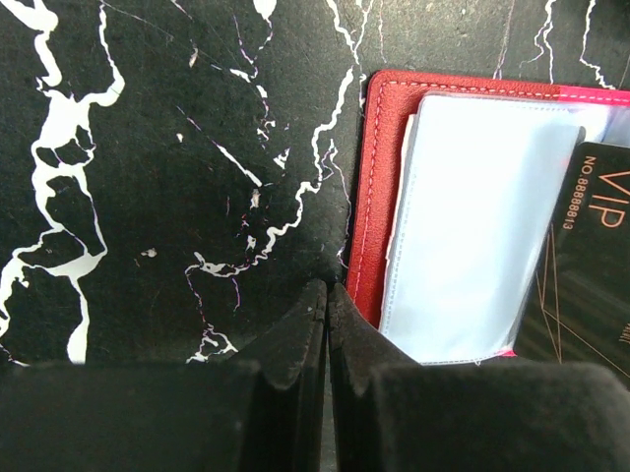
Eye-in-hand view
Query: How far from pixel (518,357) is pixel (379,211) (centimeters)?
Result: 8.4 cm
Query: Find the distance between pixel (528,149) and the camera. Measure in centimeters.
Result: 12.7 cm
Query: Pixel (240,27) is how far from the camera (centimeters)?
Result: 11.2 cm
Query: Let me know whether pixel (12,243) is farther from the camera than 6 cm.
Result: Yes
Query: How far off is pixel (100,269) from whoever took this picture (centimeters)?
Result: 13.9 cm
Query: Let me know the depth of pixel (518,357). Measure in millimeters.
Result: 160 mm
